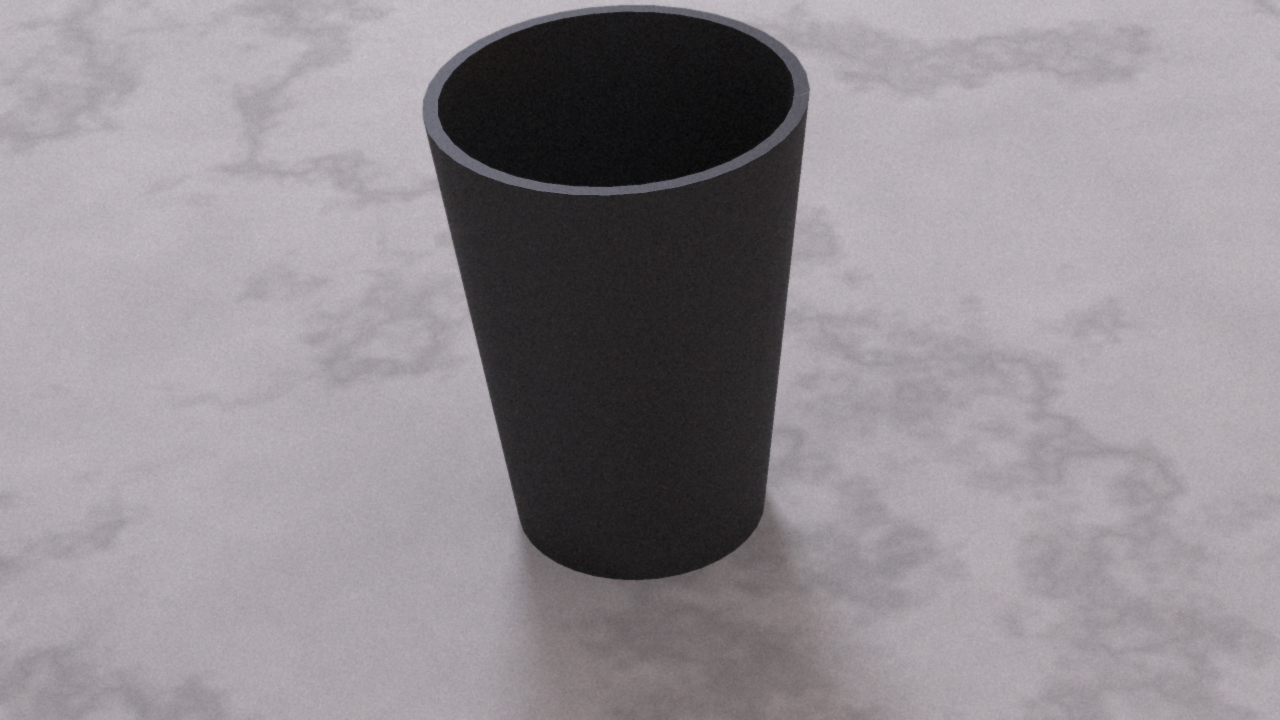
1. Estimate, in the real 3D scene, the distance from pixel (490, 46) to the cup near (626, 278).
0.068 m
2. What's the range from the camera to the cup near (626, 278)?
0.547 m
3. Depth of pixel (598, 220) from the viewer?
0.538 m
4. What's the camera depth reading for pixel (674, 510)?
0.589 m
5. Need depth of pixel (74, 669) from the camera.
0.586 m
6. I'd like the distance from the camera to pixel (490, 46).
0.586 m
7. Checking: how far is pixel (74, 669) from pixel (648, 393)?
0.132 m
8. Compute the depth of pixel (881, 615) in camera coordinates.
0.587 m
